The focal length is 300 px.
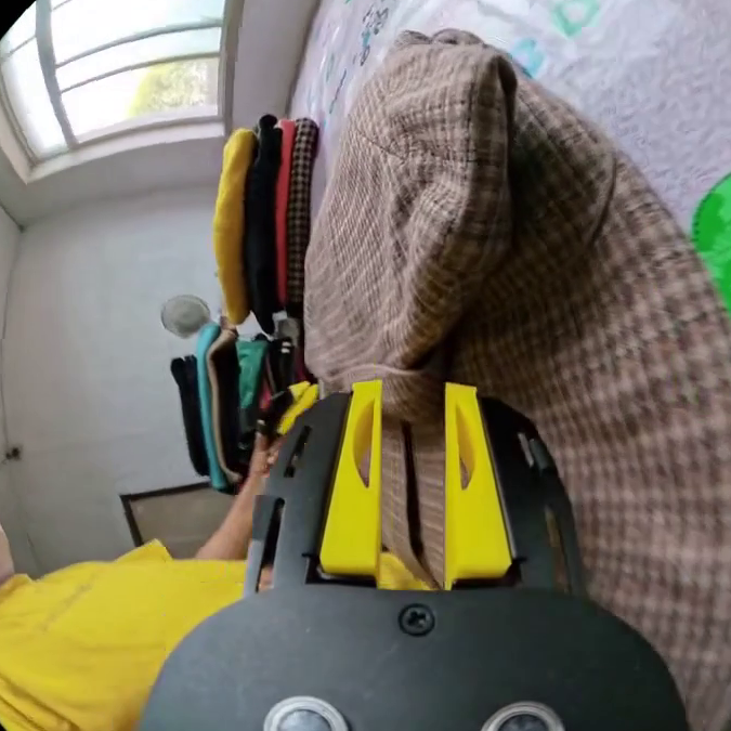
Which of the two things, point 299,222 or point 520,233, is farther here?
point 299,222

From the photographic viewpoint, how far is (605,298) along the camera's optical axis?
0.105 metres

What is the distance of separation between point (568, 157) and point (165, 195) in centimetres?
302.9

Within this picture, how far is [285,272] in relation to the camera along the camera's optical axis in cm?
90.9

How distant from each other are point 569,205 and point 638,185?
3.7 centimetres

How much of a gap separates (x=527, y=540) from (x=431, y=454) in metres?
0.229

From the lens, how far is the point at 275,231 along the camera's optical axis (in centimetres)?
86.1

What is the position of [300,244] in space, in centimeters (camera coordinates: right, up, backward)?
(-20.3, 36.7, -88.4)

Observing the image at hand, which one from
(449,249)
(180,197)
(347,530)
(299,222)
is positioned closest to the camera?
(347,530)

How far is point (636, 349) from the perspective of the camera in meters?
0.090

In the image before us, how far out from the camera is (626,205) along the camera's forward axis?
0.086 meters

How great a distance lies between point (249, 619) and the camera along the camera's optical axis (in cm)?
4.2

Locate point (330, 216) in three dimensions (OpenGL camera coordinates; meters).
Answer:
(-0.051, 0.200, -0.385)

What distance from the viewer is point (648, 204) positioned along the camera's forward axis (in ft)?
0.254

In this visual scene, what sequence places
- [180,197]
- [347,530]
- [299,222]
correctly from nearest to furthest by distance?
1. [347,530]
2. [299,222]
3. [180,197]

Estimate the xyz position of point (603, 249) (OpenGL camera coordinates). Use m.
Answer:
(0.102, 0.053, -0.102)

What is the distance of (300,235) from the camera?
87.7 centimetres

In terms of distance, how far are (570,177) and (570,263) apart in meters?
0.044

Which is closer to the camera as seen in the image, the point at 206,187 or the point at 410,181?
the point at 410,181

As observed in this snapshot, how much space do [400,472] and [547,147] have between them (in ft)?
1.104

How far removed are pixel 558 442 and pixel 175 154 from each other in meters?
2.866

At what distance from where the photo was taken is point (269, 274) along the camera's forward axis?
0.878m

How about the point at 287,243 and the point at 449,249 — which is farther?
the point at 287,243
